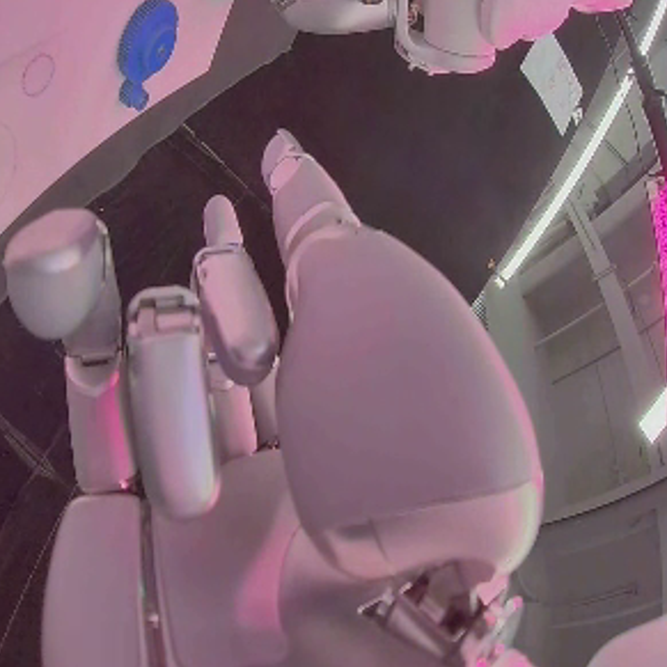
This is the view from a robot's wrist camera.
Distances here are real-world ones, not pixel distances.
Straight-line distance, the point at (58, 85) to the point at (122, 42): 2.3 in.
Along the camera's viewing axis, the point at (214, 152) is 36.6 in out.
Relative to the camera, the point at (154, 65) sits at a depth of 7.0 in.
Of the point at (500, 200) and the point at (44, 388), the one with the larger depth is the point at (500, 200).
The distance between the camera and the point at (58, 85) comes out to 4.6 in.
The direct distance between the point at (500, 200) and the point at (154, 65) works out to 46.3 in.
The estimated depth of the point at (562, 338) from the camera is 102.6 in.
